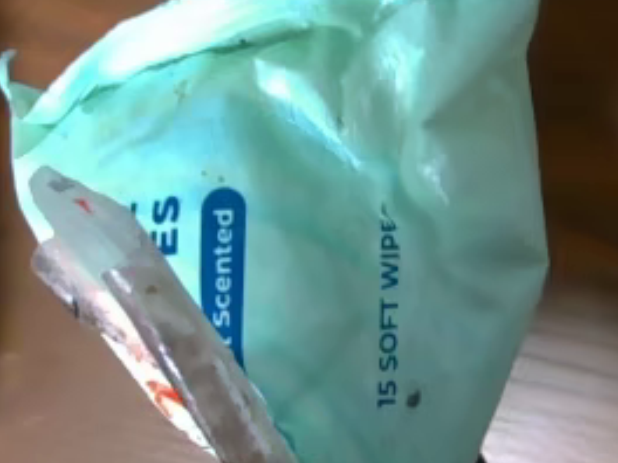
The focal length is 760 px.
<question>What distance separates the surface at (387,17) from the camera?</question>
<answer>9.1 centimetres.</answer>
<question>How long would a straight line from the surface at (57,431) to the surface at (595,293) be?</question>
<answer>13.8 centimetres.</answer>
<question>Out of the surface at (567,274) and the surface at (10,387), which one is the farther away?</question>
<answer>The surface at (10,387).</answer>
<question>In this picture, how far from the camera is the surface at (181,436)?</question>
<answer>18.2 centimetres.</answer>
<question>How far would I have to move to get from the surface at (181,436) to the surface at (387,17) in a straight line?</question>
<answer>12.5 centimetres.</answer>
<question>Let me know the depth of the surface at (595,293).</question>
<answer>13.5 centimetres.</answer>
